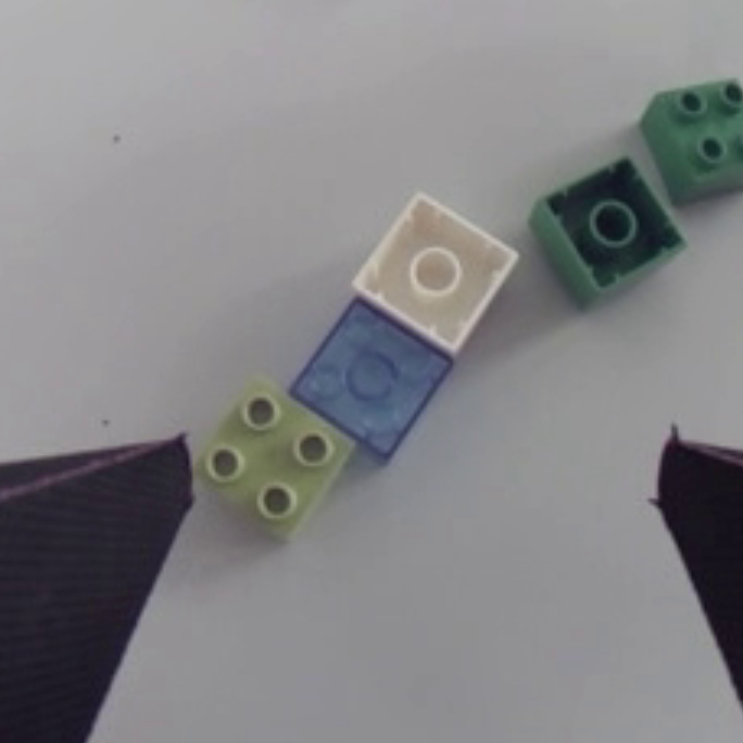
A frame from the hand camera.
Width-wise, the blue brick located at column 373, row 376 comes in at 3.1 cm.
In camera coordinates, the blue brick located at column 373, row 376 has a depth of 18.5 cm.
